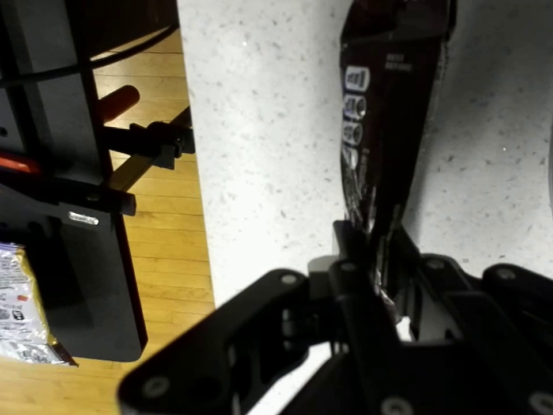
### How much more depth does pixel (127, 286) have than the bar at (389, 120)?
How much farther pixel (127, 286) is than the bar at (389, 120) from the camera: 229 mm.

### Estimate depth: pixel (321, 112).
Along the camera's viewing axis, pixel (321, 112) is 176 mm out.

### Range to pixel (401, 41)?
The depth of pixel (401, 41) is 123 mm.

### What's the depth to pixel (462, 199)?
The range from the camera to pixel (462, 199) is 188 mm.

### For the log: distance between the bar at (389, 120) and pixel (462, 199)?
Pixel (462, 199) lies at a distance from the bar at (389, 120) of about 80 mm.

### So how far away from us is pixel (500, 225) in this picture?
Along the camera's viewing axis, pixel (500, 225) is 192 mm out.

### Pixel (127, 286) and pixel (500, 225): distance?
A straight line from pixel (127, 286) to pixel (500, 225) would be 289 mm long.

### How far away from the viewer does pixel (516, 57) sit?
Pixel (516, 57) is at a depth of 155 mm.

